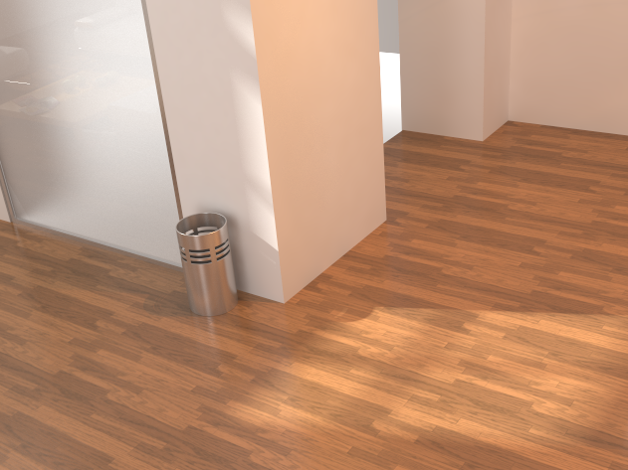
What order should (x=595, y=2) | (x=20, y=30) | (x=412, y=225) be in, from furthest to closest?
(x=595, y=2), (x=412, y=225), (x=20, y=30)

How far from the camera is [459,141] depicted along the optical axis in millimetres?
6002

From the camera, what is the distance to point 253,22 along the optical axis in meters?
3.73

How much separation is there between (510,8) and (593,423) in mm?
3289

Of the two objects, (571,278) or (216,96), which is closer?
(216,96)

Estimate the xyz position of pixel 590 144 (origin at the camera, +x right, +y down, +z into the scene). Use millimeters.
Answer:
(1731, -563, 5767)

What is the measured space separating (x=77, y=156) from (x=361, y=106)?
158 cm

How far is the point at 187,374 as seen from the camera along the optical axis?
12.8 ft

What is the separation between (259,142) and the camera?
3.99 meters

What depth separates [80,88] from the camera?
180 inches

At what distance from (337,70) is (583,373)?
1.80m

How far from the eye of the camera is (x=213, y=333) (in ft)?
13.7

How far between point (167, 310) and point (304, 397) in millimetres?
1038

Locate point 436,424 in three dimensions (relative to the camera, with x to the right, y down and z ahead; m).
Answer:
(0.48, 0.75, 3.47)

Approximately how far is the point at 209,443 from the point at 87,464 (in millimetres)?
493

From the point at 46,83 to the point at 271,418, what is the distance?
7.59 ft

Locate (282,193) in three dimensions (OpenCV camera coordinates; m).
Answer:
(-0.15, -0.19, 4.15)

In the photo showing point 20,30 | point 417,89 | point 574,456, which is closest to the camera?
point 574,456

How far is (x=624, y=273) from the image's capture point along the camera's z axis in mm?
4361

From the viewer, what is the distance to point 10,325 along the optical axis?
438 cm

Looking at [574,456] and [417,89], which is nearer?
[574,456]

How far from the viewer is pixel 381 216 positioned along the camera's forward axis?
502cm

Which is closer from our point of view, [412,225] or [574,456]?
[574,456]
